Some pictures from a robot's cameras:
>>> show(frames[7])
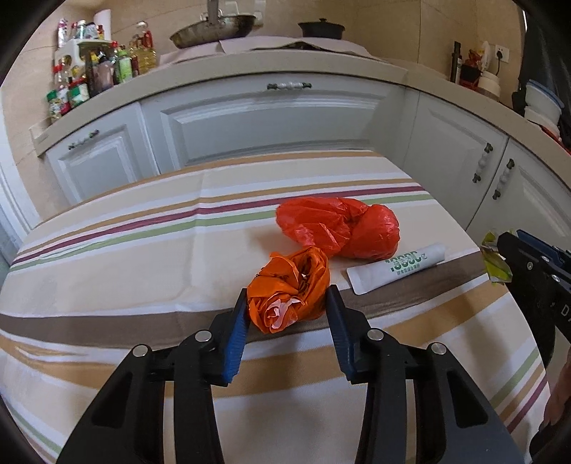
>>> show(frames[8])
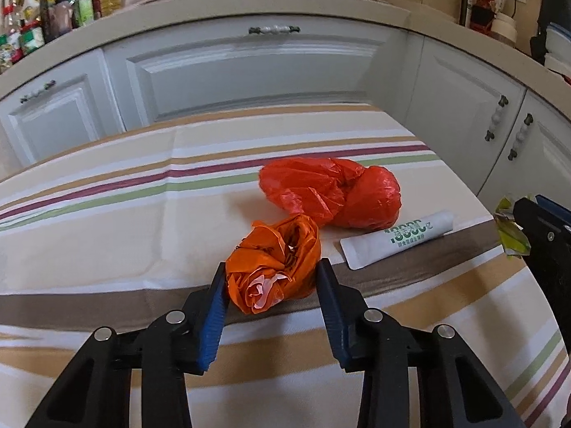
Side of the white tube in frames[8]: right.
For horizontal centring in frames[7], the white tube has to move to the left.
